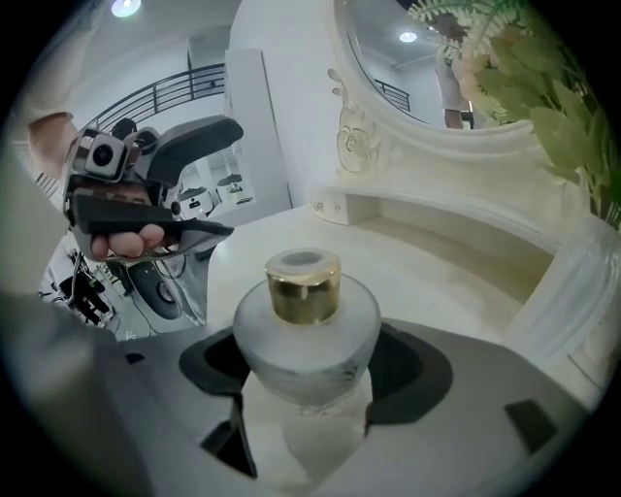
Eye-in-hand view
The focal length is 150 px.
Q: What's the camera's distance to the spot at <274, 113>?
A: 28.4 inches
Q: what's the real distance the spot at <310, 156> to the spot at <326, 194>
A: 13.7 inches
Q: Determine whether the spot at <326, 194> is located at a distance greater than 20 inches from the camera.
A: nope
